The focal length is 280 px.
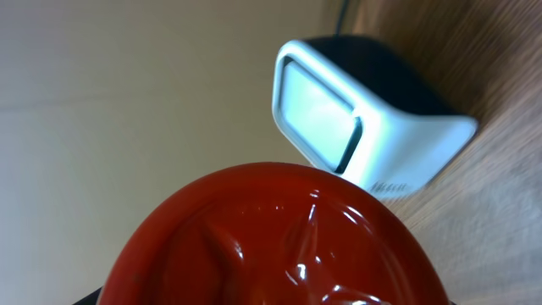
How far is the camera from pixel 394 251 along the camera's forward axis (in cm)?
7.2

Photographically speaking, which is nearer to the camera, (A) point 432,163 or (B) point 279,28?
(A) point 432,163

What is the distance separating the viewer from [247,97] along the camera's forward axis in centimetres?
30.0

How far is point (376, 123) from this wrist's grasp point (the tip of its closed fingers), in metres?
0.109

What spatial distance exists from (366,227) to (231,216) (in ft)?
0.125

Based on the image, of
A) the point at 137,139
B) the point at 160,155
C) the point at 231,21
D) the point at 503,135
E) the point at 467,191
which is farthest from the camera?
the point at 160,155

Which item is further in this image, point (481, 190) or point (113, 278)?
point (481, 190)

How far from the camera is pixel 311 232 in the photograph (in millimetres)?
80

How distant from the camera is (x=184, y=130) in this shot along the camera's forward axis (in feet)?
1.033

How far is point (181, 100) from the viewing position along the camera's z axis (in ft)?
0.917

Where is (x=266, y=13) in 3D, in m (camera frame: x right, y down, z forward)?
(-0.002, -0.117, 0.231)

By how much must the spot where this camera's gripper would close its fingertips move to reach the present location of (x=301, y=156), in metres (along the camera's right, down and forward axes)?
(0.050, -0.027, 0.330)

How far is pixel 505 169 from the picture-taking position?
157 mm

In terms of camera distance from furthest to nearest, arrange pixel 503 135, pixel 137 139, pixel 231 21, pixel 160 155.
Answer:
pixel 160 155
pixel 137 139
pixel 231 21
pixel 503 135

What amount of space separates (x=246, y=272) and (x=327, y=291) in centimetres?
2.3

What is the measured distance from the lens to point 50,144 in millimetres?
277

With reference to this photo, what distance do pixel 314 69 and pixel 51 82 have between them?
21.7 cm

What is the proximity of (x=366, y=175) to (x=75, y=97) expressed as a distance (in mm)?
256

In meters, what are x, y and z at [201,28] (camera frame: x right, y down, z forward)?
(-0.055, -0.102, 0.227)

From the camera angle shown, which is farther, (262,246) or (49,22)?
(49,22)

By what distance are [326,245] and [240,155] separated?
1.017ft

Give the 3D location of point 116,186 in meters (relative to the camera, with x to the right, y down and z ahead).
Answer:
(-0.202, 0.047, 0.364)

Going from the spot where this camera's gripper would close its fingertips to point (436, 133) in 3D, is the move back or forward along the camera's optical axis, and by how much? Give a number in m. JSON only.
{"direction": "forward", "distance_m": 0.068}

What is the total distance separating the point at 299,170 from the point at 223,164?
31.3 centimetres

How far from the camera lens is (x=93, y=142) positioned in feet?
0.960

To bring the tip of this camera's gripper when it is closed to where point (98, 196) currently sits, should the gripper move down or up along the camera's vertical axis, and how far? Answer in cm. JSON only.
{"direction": "down", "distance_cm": 2.5}

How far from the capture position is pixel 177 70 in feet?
0.825
